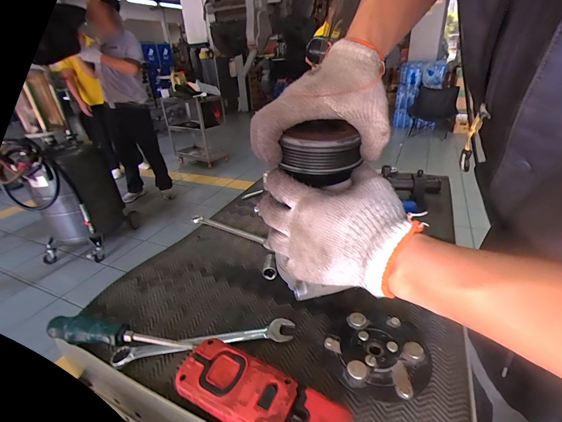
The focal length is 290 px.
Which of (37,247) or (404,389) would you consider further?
(37,247)

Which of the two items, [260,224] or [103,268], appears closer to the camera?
[260,224]

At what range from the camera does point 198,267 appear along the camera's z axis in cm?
44.6

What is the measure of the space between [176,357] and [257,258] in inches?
7.62

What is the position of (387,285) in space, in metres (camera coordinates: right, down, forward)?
(0.091, 0.063, 0.246)

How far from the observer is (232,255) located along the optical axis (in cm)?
48.2

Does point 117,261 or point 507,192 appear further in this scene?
point 117,261

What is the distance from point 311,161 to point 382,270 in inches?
5.85

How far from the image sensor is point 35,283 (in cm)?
159.2

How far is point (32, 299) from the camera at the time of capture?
4.920ft

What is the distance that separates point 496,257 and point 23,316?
6.298ft

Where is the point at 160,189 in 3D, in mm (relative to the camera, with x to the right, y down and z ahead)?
(-1109, -199, 2652)

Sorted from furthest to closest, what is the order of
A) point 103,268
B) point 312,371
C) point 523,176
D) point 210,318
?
point 103,268, point 210,318, point 312,371, point 523,176

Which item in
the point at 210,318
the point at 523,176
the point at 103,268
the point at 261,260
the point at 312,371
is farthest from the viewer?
the point at 103,268

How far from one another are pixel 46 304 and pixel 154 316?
1.609 metres

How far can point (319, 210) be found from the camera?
272 millimetres

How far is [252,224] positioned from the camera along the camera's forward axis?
1.902 feet

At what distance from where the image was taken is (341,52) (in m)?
0.311

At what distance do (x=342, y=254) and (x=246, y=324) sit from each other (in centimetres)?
16.6

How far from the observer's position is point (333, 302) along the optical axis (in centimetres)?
37.4

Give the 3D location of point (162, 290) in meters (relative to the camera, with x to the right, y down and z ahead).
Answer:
(-0.165, 0.110, 0.401)

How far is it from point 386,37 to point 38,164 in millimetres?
1636

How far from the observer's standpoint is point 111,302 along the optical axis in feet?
1.256
